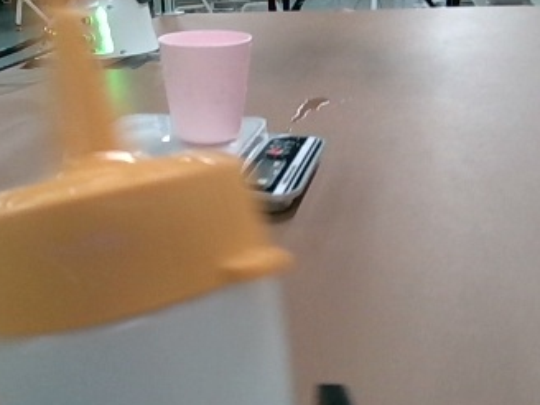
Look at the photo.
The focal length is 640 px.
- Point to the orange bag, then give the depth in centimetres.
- No orange bag in view.
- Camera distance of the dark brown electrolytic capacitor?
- Not found.
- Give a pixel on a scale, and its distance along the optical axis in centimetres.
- (279, 165), 51.7 cm
